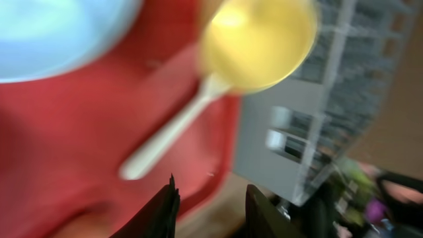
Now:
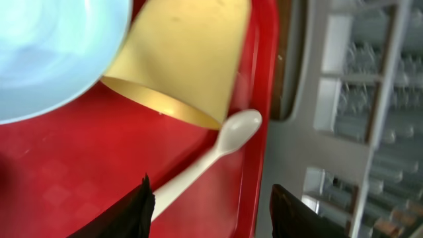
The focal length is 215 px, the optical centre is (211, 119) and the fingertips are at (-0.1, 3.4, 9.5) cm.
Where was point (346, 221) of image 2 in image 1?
[303, 145]
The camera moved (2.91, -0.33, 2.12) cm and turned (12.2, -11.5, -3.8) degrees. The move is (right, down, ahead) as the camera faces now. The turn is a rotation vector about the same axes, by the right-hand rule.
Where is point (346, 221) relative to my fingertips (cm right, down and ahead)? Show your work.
Same point in image 1: (303, 145)
Lens distortion: small, but the shift is too small to rely on once the turn is undone
Depth ≈ 18.1 cm
Right of the camera ≈ 11.5 cm
Down from the camera ≈ 8.7 cm
From the fingertips = (right, down, depth) - fingertips = (11.5, 8.7, 18.1) - (-0.1, 3.4, 9.5) = (11.6, 5.3, 8.6) cm
Would closing now pinch that exact spot? no
